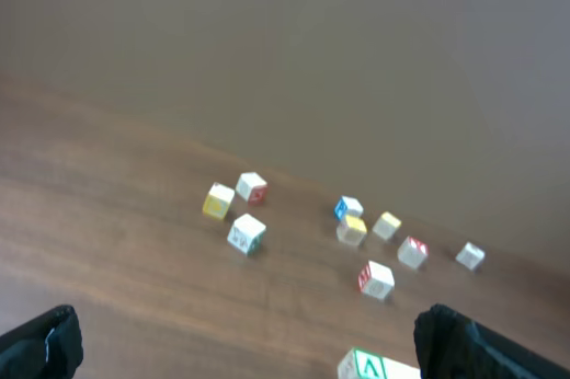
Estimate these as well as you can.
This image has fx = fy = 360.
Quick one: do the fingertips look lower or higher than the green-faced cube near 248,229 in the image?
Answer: lower
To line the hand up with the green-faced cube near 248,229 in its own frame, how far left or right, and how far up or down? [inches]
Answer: left 0.4 inches and down 5.6 inches
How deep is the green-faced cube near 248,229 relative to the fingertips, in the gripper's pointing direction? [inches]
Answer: 11.1 inches
